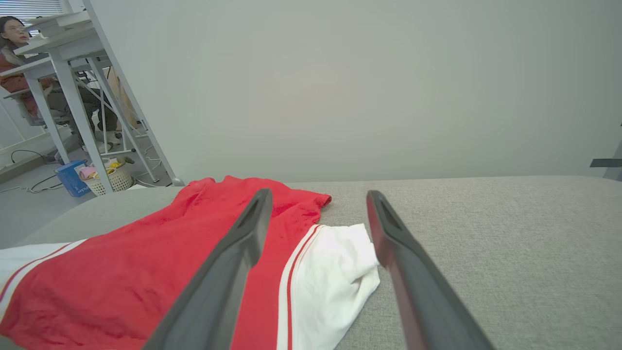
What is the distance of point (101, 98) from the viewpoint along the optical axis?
6.174 feet

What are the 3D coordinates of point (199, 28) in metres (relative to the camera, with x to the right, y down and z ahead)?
(-0.238, -0.316, 0.511)

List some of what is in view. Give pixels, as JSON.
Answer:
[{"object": "woven basket", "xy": [113, 179]}]

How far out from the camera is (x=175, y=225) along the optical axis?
329mm

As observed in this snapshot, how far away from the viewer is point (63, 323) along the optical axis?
228 mm

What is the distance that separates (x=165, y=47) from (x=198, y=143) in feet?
0.814

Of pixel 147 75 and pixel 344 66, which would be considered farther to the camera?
pixel 147 75

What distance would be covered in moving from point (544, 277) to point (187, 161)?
800 mm

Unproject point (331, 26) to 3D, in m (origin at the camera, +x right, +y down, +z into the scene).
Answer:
(0.041, -0.278, 0.447)

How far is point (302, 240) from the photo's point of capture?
10.61 inches

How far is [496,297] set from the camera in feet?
0.637

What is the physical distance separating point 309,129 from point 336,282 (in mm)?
406

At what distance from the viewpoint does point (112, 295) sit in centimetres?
24.4

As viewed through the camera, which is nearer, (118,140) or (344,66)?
(344,66)

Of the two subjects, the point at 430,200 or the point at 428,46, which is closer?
the point at 430,200

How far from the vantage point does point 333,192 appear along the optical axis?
0.365m

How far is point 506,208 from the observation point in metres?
0.285

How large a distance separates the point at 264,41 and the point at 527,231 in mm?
529
